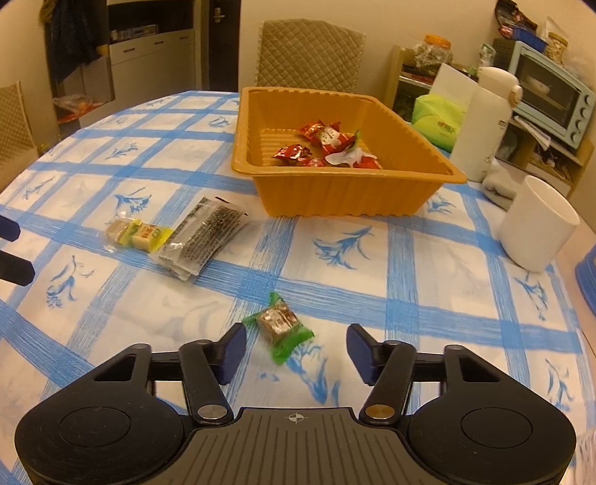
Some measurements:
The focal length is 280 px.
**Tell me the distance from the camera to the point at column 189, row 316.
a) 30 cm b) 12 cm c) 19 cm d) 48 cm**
c

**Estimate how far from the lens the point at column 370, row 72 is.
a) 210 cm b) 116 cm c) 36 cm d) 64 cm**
b

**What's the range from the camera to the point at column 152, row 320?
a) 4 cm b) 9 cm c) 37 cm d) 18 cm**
d

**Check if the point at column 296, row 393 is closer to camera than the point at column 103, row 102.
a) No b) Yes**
b

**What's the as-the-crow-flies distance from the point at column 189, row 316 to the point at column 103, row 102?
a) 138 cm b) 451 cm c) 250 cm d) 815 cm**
c

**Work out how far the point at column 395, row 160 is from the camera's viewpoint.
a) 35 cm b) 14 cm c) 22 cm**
a

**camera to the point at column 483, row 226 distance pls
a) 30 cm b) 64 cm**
a

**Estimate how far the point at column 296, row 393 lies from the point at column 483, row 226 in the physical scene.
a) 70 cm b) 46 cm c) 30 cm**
c

